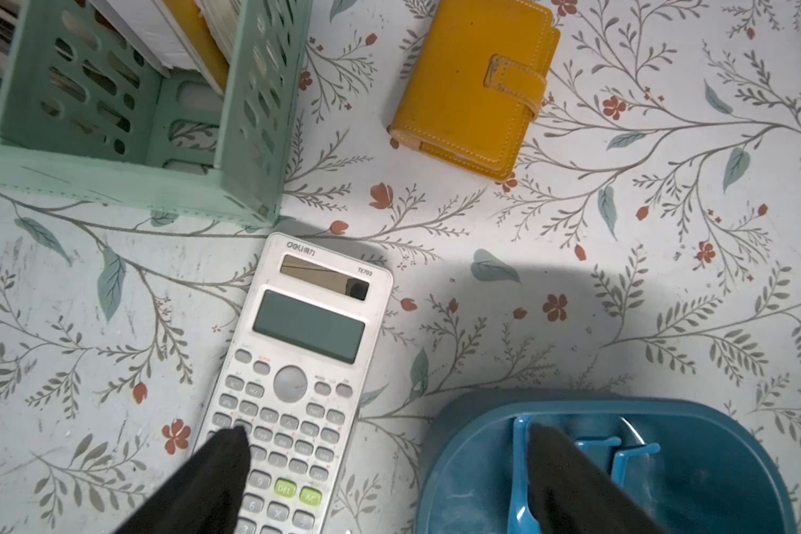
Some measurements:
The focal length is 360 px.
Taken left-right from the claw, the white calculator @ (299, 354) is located 2 inches left.
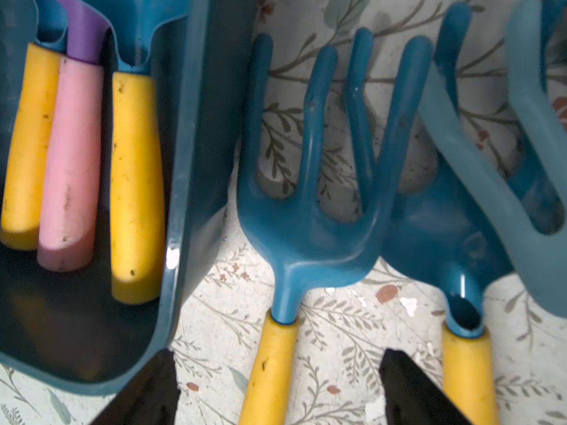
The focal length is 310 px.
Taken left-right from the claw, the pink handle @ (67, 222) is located 4 inches left.
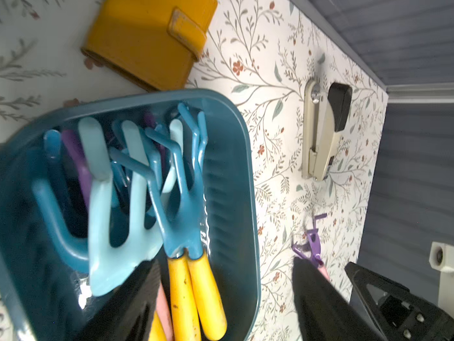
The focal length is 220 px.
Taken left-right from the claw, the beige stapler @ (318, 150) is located 6 inches right.
